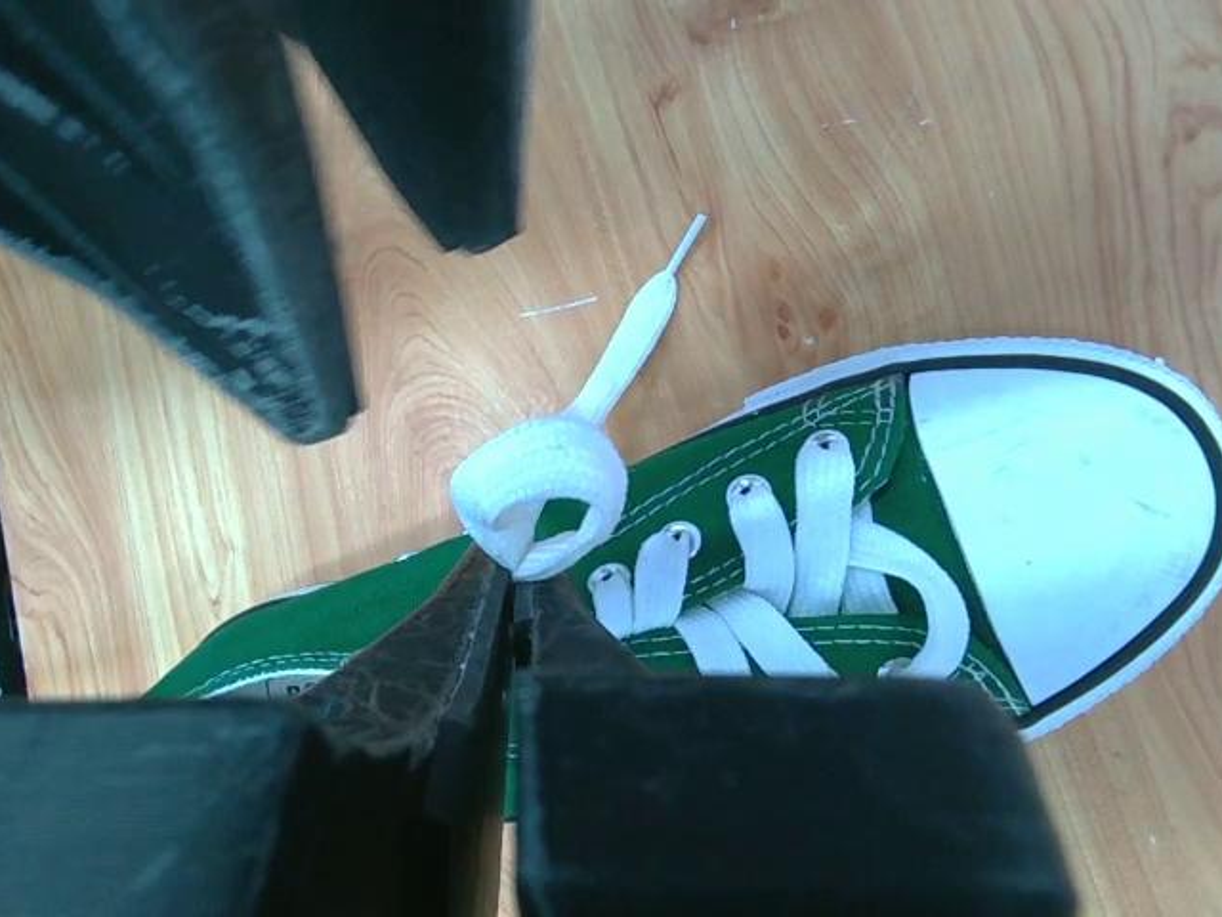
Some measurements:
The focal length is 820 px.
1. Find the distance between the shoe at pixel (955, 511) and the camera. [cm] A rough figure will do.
approx. 16 cm
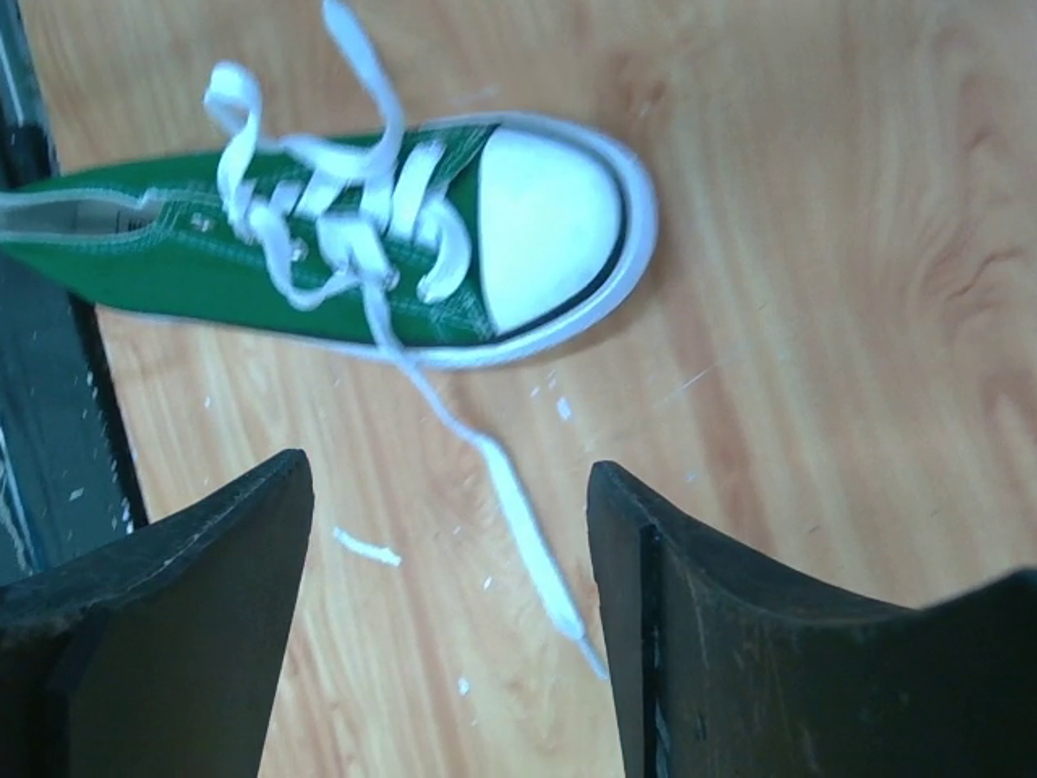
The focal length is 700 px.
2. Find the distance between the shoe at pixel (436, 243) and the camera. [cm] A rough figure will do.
approx. 24 cm
